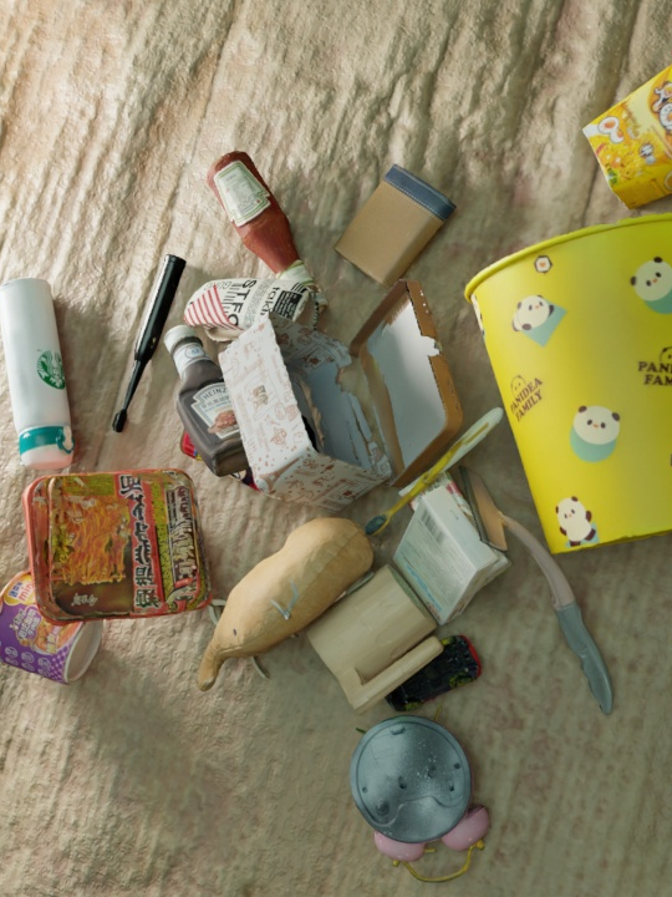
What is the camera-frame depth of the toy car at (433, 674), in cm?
112.3
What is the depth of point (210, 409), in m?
1.195
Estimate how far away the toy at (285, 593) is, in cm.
112.2
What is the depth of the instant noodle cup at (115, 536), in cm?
121.5
